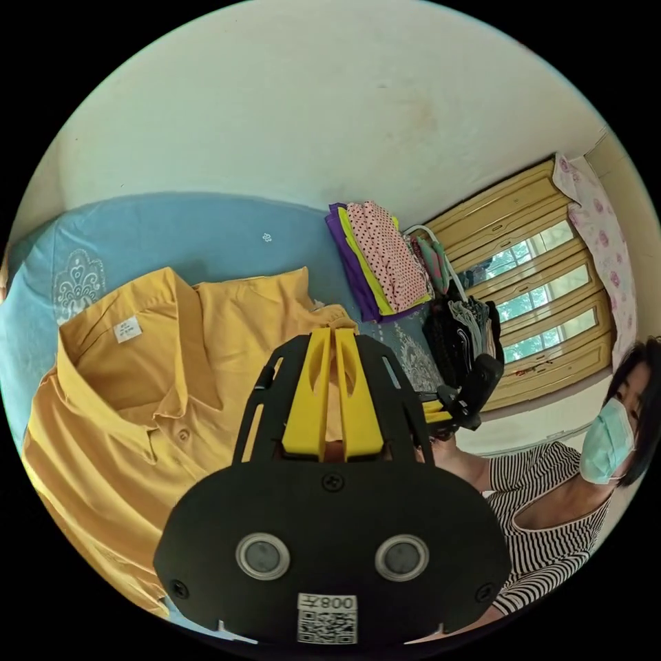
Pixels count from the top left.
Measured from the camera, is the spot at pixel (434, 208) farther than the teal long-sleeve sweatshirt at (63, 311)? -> no teal long-sleeve sweatshirt visible
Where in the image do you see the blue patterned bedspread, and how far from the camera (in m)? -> (173, 235), 0.228 m
